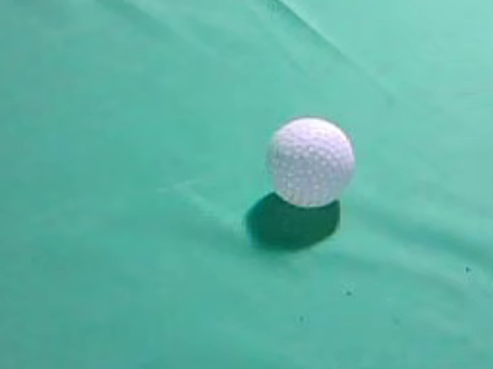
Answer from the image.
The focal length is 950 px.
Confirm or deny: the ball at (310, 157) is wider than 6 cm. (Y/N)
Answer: N
